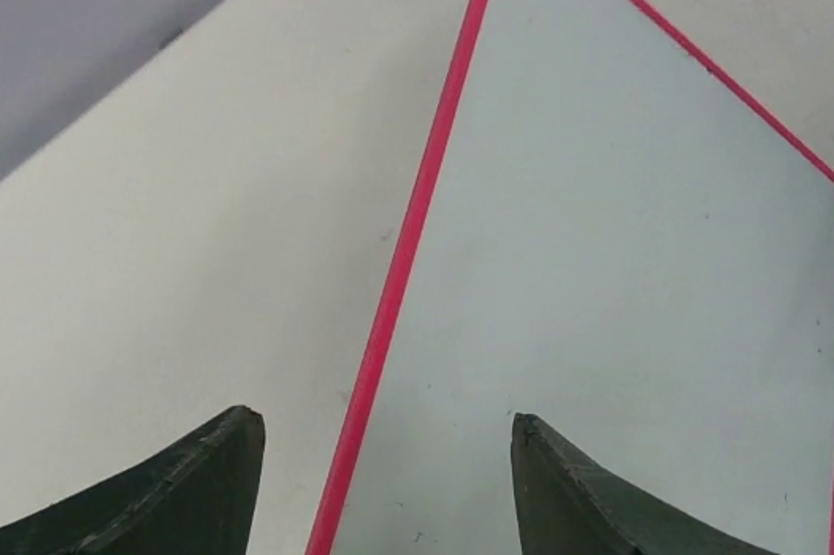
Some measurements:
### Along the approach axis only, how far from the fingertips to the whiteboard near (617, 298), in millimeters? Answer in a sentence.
The approach depth from the fingertips to the whiteboard near (617, 298) is about 116 mm.

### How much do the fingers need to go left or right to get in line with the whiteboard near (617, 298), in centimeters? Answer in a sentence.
The horizontal offset in the image from the tool tip to the whiteboard near (617, 298) is 9.2 cm to the right.

